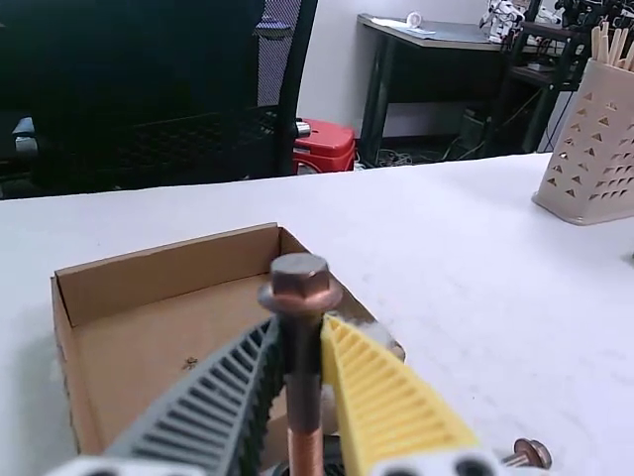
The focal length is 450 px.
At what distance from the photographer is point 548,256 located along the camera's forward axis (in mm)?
416

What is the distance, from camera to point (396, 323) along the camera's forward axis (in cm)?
31.7

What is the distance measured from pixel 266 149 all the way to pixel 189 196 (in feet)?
1.387

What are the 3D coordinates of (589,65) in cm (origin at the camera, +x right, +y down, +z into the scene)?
(25.3, -16.1, 41.6)

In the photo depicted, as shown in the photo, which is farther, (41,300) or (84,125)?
(84,125)

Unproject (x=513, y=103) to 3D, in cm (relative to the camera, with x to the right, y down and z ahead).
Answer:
(72.9, -50.6, 167.1)

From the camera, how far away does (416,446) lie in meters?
0.078

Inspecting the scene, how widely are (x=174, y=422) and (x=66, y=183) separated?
0.750m

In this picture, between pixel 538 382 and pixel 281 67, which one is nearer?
pixel 538 382

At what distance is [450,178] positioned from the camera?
54.9 centimetres

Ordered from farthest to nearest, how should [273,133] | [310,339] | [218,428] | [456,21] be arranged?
[456,21]
[273,133]
[310,339]
[218,428]

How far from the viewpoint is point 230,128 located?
78.4 centimetres

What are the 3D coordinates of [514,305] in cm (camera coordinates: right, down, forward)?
(15.3, 5.1, 34.8)

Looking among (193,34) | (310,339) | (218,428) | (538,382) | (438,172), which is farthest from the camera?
(193,34)

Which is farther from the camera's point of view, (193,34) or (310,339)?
(193,34)

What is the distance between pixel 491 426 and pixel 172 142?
655 mm

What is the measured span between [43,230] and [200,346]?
0.193 metres

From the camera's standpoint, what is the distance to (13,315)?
0.949ft

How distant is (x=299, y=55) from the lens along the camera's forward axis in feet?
2.549

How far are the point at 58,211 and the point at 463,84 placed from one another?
194.2 centimetres

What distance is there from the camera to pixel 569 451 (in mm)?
245

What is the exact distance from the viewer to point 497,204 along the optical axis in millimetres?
498

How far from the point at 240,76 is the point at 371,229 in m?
0.447
